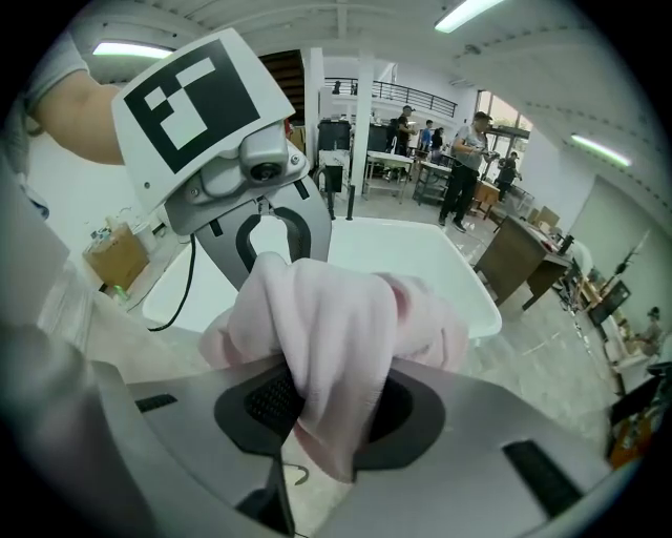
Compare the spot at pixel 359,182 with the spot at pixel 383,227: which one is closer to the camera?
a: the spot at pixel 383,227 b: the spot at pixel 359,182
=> a: the spot at pixel 383,227
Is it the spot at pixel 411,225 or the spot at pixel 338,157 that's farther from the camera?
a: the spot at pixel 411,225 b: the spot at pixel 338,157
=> b: the spot at pixel 338,157
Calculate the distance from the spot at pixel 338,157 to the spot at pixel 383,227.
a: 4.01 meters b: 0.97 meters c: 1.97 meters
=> c: 1.97 meters
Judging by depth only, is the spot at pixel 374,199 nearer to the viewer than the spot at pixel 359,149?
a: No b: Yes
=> a: No
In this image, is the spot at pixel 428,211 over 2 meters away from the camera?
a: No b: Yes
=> b: Yes
